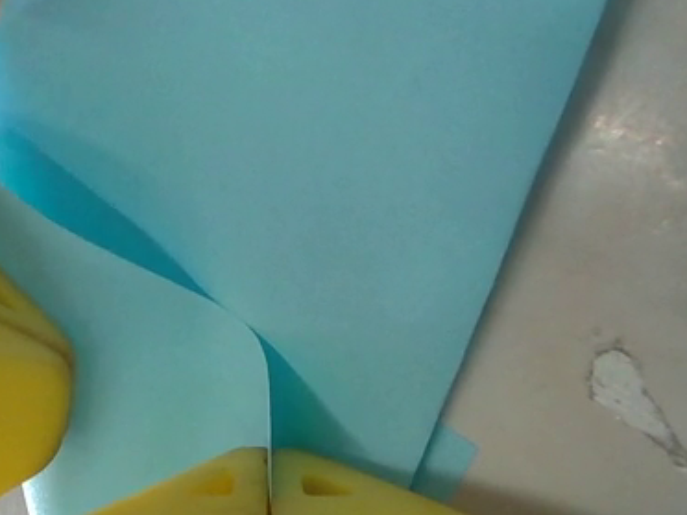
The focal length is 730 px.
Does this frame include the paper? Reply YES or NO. YES
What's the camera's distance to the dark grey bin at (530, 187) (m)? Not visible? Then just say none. none
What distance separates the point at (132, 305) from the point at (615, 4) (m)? 0.072
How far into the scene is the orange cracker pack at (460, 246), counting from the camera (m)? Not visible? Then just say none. none
